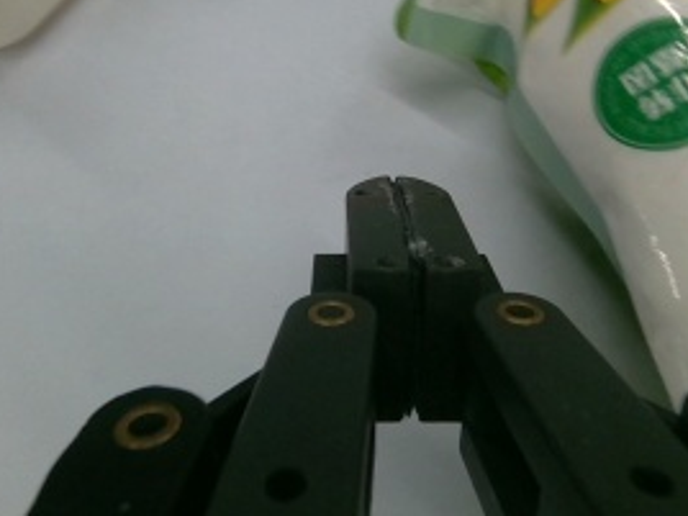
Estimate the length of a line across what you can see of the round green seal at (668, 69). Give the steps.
Physical size ≈ 2.6 cm
Endpoints: (668, 19), (668, 147)
Size in pixels = 147 − 19 = 128 px
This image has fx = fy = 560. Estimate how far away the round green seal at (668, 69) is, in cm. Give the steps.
Distance from the camera = focal length × physical size / size in pixels = 560 × 2.6 / 128 = 11.4 cm
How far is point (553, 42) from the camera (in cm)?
12.5
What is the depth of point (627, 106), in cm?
11.7
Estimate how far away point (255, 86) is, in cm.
17.5
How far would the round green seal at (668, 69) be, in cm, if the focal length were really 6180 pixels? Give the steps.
Distance from the camera = focal length × physical size / size in pixels = 6180 × 2.6 / 128 = 125.5 cm
